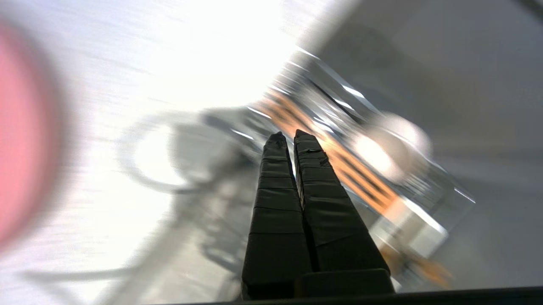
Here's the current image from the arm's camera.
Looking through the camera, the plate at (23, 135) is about 8 inches away.
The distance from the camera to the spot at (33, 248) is 8 inches.
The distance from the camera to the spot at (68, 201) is 8 inches.
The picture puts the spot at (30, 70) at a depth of 8 inches.
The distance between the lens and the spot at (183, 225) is 8 inches.
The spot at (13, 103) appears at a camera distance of 8 inches.
